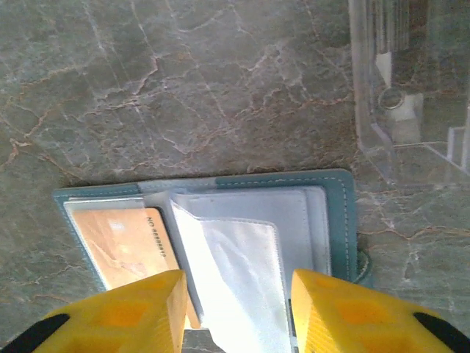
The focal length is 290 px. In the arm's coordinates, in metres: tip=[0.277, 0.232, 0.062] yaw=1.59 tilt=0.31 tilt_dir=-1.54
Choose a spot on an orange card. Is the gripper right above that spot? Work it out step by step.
Orange card: at (125, 239)
Where the gripper would land: (265, 218)
Gap right in the image: about -0.073 m
Gap up in the image: about -0.025 m
Image right, in the arm's axes = (cos(yaw), sin(yaw)) = (cos(1.59), sin(1.59)) = (-0.019, 1.000)
Image up, in the arm's axes = (-sin(yaw), cos(yaw)) = (-1.000, -0.019)
Move = gap right * image right + gap up * image up = -0.073 * (-0.019, 1.000) + (-0.025) * (-1.000, -0.019) = (0.026, -0.073) m
Target = tip + move = (0.277, 0.232) + (0.026, -0.073) = (0.303, 0.159) m
Length of the move = sqrt(0.026^2 + (-0.073)^2) = 0.077 m
Lined up (within 0.02 m)? 0.077 >= 0.02, so no
